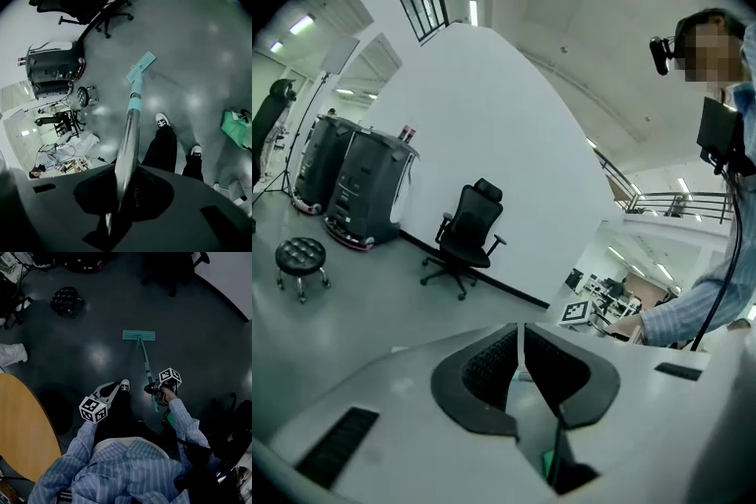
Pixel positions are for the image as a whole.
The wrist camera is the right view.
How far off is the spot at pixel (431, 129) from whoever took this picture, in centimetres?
143.3cm

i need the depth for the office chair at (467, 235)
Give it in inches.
65.9in

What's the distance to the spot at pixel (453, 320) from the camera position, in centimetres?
112.9cm

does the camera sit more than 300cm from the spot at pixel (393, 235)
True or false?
False

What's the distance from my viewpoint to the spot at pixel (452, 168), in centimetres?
161.1cm

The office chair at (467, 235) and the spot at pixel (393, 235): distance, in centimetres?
93.2cm

